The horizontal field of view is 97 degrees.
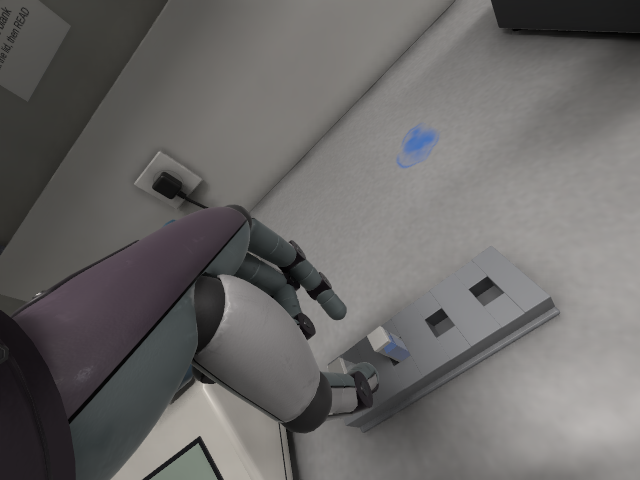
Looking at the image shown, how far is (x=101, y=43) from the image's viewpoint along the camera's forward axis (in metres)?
0.45

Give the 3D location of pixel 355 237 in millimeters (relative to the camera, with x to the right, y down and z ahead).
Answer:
(45, -3, 353)

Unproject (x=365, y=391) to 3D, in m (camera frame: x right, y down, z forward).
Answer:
(0.022, 0.072, 0.134)

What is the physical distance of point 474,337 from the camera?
191mm

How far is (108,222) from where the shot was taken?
1.794 feet

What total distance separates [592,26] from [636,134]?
131 mm

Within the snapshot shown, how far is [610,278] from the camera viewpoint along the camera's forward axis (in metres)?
0.18

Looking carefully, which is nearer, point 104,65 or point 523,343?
point 523,343

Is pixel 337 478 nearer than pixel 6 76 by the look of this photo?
Yes

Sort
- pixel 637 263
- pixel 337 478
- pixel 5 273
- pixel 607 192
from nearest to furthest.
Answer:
pixel 637 263 < pixel 607 192 < pixel 337 478 < pixel 5 273

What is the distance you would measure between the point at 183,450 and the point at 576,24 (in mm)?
534

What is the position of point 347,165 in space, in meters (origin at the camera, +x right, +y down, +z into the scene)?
(0.044, -0.118, 0.446)

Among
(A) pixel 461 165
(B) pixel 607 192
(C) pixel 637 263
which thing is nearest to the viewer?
(C) pixel 637 263

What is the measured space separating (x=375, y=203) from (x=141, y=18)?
0.47 metres

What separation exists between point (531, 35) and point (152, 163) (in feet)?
1.88

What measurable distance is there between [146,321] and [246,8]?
503mm

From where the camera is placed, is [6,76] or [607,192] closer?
[607,192]

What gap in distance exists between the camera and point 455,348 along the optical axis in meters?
0.20

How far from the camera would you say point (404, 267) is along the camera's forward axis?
283 mm

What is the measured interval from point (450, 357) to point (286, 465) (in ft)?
0.57

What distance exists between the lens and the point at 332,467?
0.769ft

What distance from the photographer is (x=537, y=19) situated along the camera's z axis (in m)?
0.30

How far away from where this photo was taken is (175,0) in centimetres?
38.6
